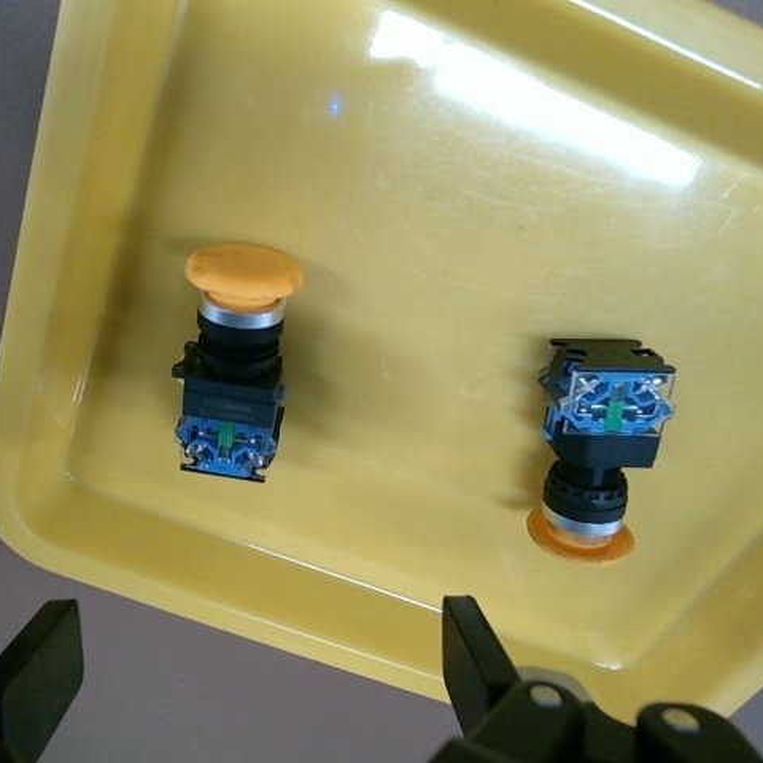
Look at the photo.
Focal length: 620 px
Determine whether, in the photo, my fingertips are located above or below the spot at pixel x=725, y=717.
Above.
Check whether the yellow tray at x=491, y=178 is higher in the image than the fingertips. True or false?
True.
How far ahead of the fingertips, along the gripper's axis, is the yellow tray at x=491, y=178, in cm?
4.4 centimeters.
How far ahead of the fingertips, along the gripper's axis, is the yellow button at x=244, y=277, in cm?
3.9 centimeters.
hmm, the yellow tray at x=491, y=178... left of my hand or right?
Right.
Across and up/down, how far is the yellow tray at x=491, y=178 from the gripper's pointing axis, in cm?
7.1 centimeters to the right; 12.1 centimeters up.
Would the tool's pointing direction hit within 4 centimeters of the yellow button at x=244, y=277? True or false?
False.
